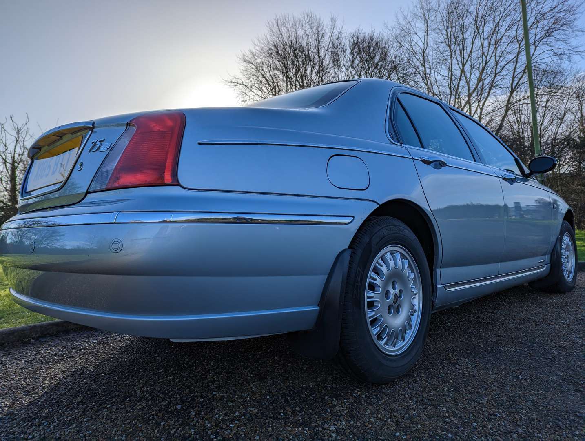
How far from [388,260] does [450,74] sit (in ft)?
65.8

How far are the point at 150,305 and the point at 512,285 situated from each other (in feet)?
9.75

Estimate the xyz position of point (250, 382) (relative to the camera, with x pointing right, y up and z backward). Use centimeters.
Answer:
(-21, -80, -205)

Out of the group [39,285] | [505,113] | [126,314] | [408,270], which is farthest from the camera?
[505,113]

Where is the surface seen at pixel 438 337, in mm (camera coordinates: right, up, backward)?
(993, -796, -2812)

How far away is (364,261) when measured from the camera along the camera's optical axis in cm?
188

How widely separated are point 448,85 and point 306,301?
20.4 m

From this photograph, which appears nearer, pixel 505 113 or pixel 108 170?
pixel 108 170

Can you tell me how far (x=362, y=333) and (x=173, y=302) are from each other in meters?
0.85

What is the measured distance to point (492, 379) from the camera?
2102 millimetres

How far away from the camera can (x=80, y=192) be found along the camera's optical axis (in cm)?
167

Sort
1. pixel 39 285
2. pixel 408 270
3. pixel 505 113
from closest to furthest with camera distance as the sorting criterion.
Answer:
pixel 39 285 → pixel 408 270 → pixel 505 113

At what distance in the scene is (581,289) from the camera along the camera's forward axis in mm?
4672

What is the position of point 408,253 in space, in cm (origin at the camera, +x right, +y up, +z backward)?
(61, -17, -217)

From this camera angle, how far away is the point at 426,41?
64.3 feet

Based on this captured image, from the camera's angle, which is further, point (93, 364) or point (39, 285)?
point (93, 364)

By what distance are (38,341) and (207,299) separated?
212cm

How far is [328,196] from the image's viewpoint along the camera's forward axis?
174cm

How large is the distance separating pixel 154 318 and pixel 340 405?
91 cm

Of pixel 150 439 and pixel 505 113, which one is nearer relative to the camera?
pixel 150 439

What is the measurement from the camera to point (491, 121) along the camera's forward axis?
1944cm

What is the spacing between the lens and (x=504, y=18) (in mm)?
18484

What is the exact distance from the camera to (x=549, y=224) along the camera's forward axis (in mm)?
3830
